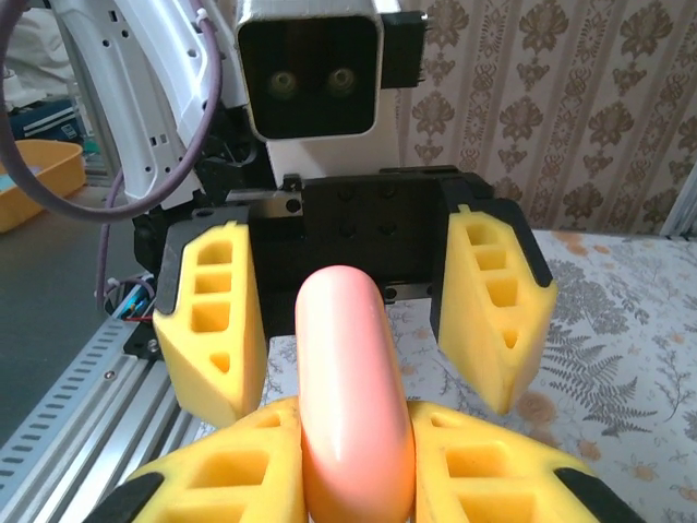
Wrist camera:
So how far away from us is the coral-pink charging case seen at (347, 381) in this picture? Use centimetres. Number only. 7.8
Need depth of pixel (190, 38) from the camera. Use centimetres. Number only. 27.6
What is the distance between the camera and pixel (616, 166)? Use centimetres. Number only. 71.2
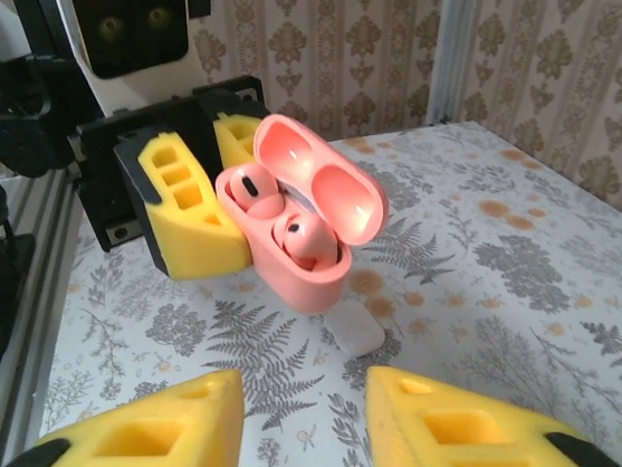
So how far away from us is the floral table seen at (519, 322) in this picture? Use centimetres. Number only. 43.9
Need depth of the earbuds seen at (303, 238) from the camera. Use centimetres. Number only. 13.1
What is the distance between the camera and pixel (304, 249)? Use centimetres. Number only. 13.2
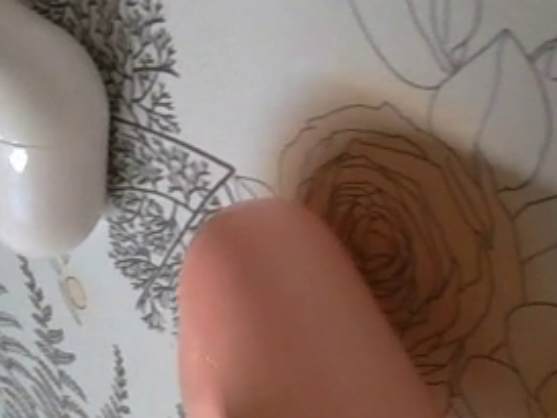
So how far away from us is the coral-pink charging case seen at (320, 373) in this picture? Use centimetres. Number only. 8.7
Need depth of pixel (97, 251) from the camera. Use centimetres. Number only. 16.4
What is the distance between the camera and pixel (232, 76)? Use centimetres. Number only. 11.8
